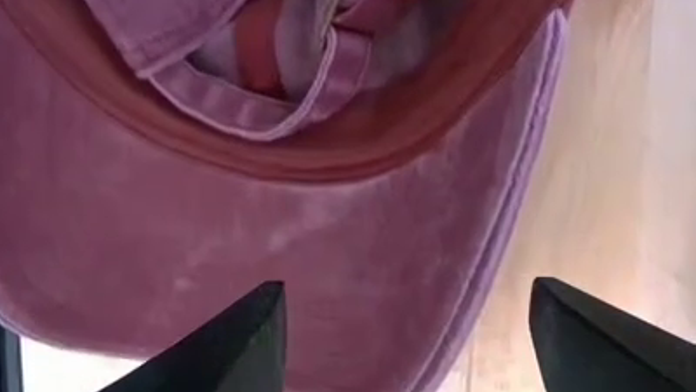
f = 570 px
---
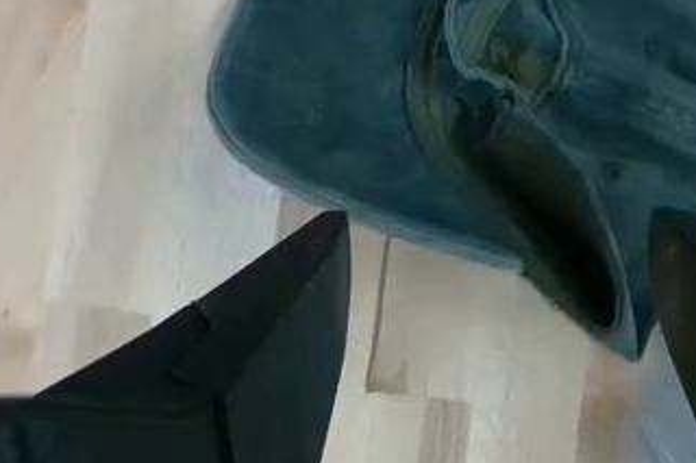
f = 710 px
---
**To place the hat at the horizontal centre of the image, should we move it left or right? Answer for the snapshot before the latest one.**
Right

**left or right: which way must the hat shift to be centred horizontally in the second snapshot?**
Left

